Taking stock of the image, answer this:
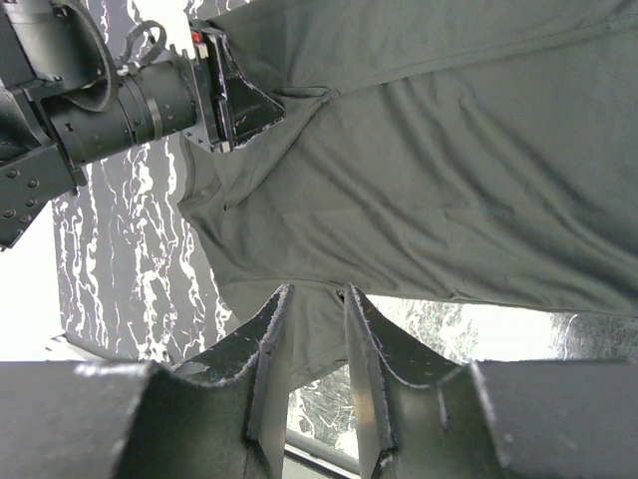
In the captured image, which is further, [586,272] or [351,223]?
[351,223]

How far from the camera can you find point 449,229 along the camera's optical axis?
0.362 metres

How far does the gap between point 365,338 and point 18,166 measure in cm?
25.6

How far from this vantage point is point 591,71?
29.5 centimetres

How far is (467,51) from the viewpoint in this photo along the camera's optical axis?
33.1cm

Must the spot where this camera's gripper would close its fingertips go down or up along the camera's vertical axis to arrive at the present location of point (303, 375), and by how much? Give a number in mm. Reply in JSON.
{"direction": "down", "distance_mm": 138}

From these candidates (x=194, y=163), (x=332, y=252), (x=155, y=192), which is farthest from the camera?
(x=155, y=192)

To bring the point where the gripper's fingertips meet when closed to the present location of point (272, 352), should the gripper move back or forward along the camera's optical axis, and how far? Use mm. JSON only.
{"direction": "back", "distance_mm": 61}

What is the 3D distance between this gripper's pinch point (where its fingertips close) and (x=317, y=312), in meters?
0.300

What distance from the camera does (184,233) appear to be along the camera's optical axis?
1.711 ft

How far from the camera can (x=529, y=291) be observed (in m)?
0.339

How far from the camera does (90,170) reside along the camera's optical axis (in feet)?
1.955

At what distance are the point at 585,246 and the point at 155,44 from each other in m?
0.385

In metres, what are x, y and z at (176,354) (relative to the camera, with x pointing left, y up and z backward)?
(0.214, -0.162, -0.569)

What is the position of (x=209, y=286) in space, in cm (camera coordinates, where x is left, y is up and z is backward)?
(15.0, -5.7, -51.7)

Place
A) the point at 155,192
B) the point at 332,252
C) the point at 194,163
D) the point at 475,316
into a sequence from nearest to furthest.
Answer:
the point at 475,316 < the point at 332,252 < the point at 194,163 < the point at 155,192

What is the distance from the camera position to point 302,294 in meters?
0.449

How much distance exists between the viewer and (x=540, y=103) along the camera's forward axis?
31.3 centimetres

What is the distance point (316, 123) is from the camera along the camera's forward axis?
0.407 metres

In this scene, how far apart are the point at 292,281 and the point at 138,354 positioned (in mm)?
331

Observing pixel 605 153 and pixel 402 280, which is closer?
pixel 605 153

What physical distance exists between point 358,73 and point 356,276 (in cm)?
20.3

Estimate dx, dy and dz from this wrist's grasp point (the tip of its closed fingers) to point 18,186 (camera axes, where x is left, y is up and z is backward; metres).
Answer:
(0.190, 0.056, -0.094)

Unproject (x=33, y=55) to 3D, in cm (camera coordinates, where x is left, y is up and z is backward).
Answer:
(17.5, 11.4, -23.3)

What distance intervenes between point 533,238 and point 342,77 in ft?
0.761

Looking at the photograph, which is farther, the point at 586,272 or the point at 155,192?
the point at 155,192

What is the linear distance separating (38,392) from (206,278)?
1.648ft
